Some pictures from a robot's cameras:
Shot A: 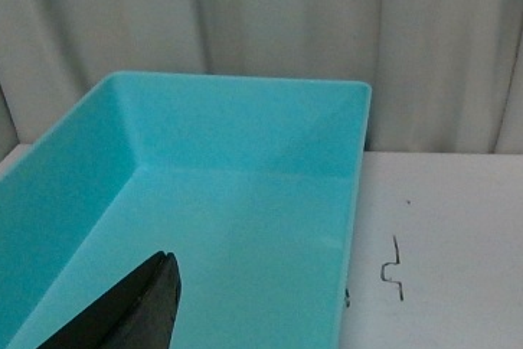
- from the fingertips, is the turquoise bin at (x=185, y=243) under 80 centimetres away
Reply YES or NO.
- YES
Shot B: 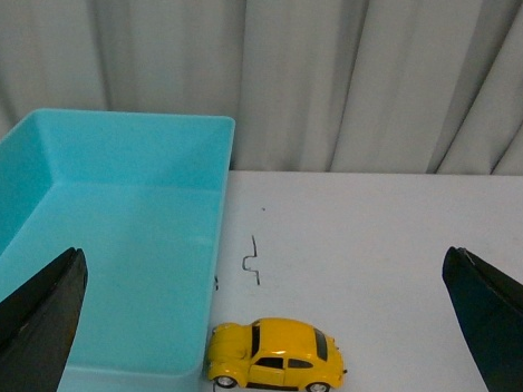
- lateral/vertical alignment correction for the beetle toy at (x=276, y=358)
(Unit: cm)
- Right: 3.3 centimetres and down: 21.6 centimetres
